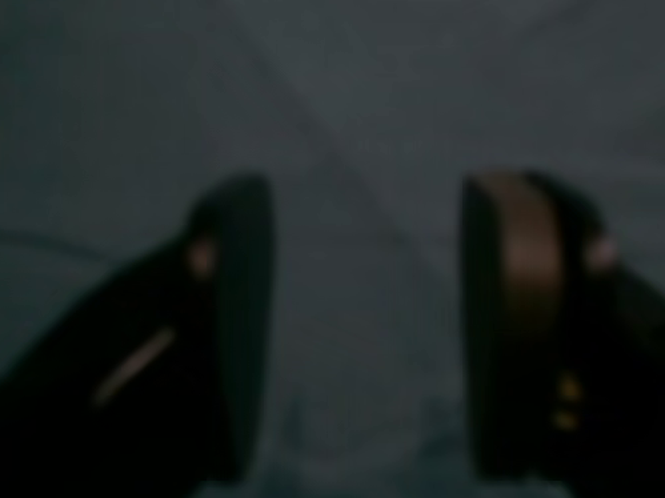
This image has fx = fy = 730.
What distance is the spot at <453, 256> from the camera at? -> 7.2 inches
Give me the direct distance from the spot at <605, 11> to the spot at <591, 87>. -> 0.7 inches
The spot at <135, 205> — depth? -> 7.0 inches
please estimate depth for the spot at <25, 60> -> 6.9 inches
